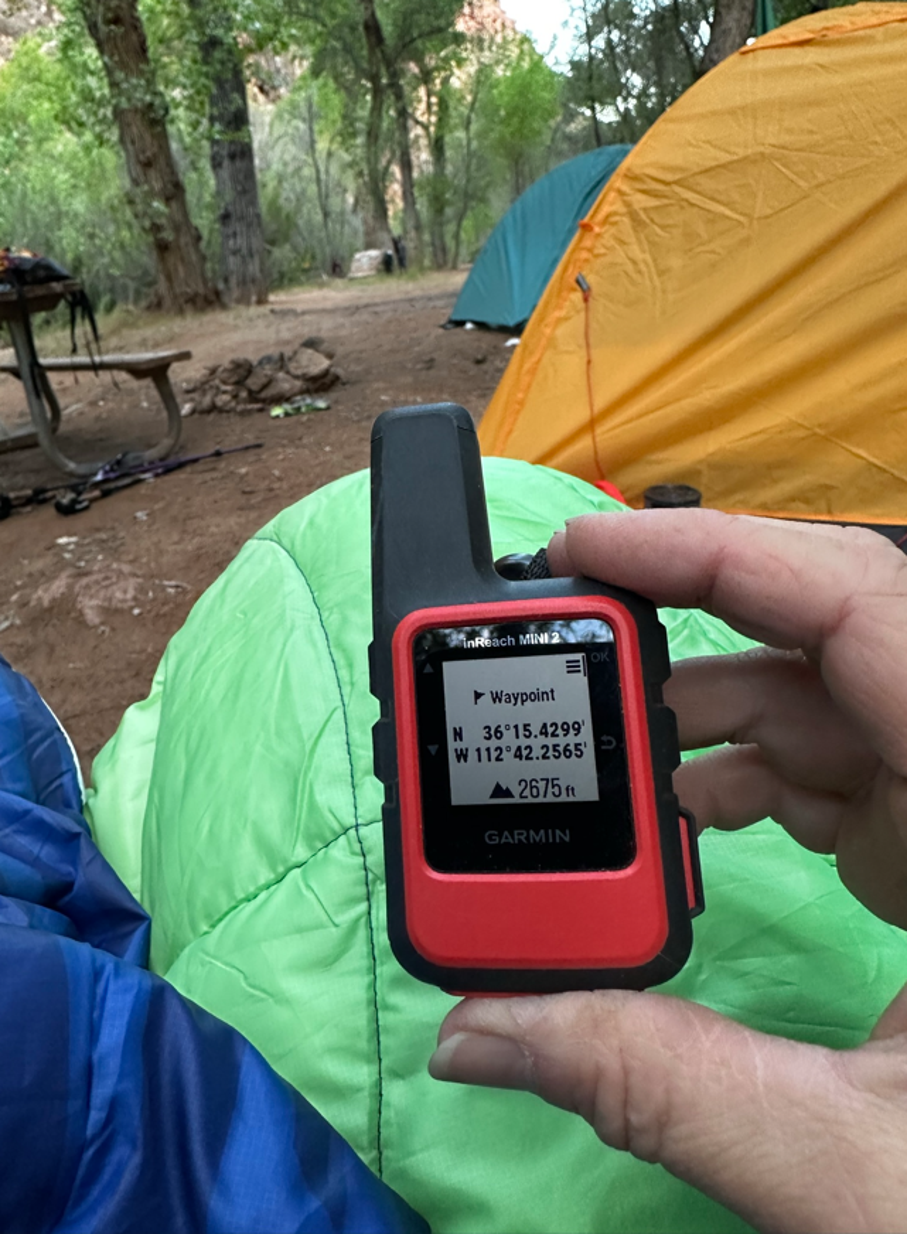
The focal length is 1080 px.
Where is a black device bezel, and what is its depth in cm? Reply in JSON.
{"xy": [525, 820], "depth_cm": 18.0}
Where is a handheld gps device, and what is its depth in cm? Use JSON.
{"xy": [514, 747], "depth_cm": 18.1}
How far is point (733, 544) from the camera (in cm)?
17.7
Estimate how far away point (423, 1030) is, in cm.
20.1
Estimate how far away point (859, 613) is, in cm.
17.0
